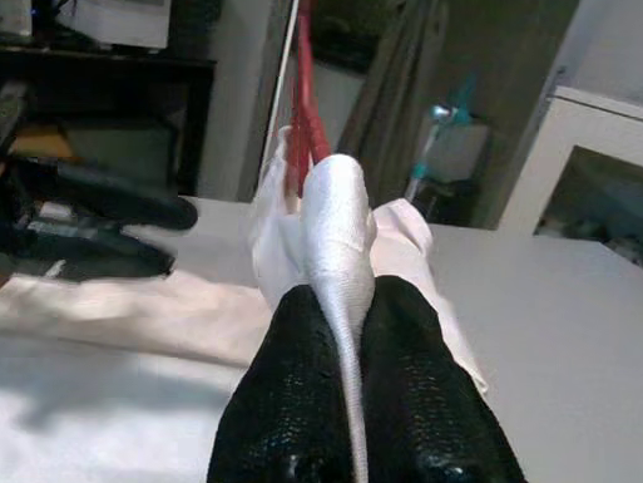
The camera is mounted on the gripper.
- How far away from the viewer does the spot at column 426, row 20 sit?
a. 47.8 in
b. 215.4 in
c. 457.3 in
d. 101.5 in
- a
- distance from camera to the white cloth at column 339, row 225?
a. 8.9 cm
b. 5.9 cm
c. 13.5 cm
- a
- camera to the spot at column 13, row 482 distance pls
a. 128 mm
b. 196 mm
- b
